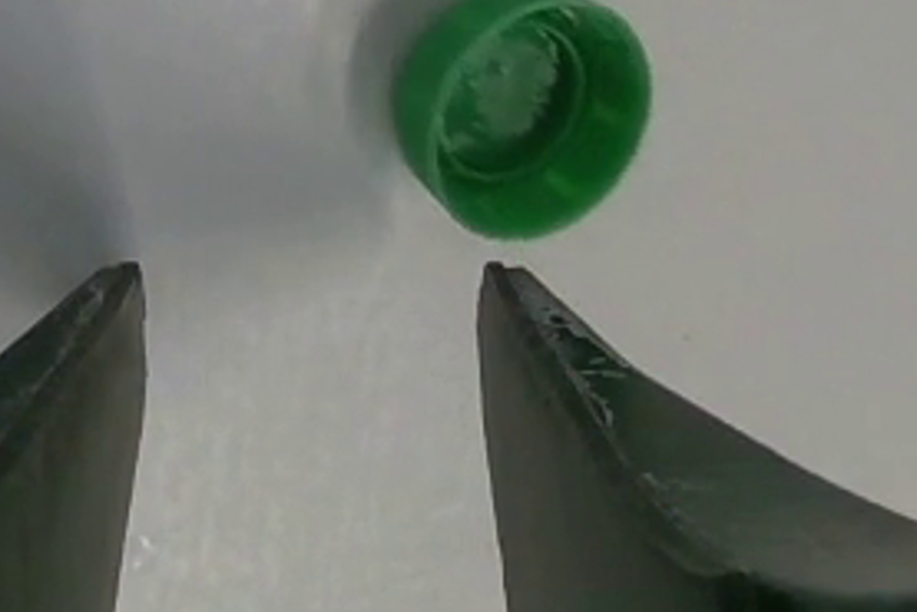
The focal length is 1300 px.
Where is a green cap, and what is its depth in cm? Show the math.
Location: (521, 90)
Edge pixels: (433, 195), (613, 15)
Apparent size = √((613 − 433)² + (195 − 15)²) = 255 px
Real size ≈ 3.0 cm
Distance from the camera = focal length × real size ÷ apparent size = 1300 × 3.0 ÷ 255 = 15.3 cm
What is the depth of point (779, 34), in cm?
17.7
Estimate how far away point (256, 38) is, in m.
0.145
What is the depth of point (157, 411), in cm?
16.0
